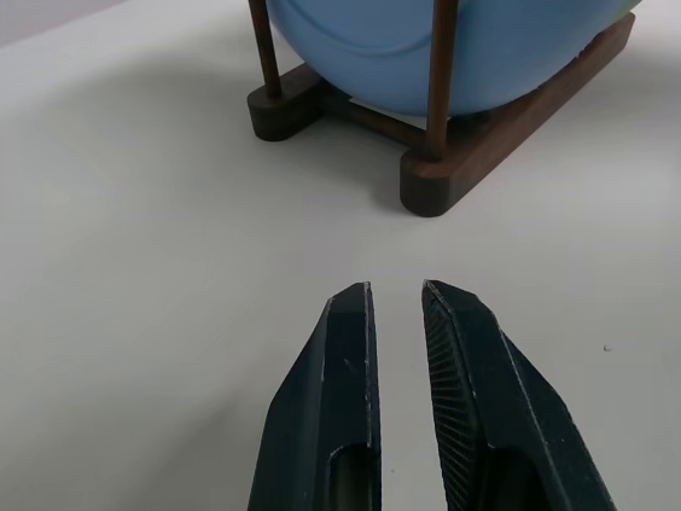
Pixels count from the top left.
> camera to point [322, 399] distance pls
Use cm. Round it.
In this image, the depth of point [322, 399] is roughly 6 cm.
> camera to point [562, 149] distance pls
Use cm. Round it.
In this image, the depth of point [562, 149] is roughly 20 cm.
> camera to point [348, 233] distance pls
Use cm. Round it.
In this image, the depth of point [348, 233] is roughly 18 cm.
> camera to point [621, 192] distance pls
Use cm. Round it.
In this image, the depth of point [621, 192] is roughly 18 cm.
> camera to point [465, 224] distance pls
Use cm. Round it.
In this image, the depth of point [465, 224] is roughly 18 cm.
> camera to point [425, 201] distance pls
Use cm. Round it.
In this image, the depth of point [425, 201] is roughly 17 cm.
